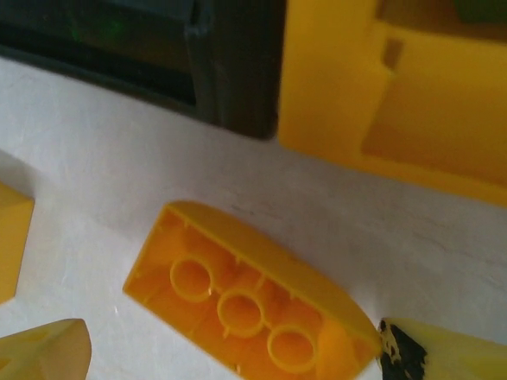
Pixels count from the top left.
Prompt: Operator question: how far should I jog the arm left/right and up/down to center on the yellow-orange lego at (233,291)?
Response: Right by 0.0 centimeters / up by 1.3 centimeters

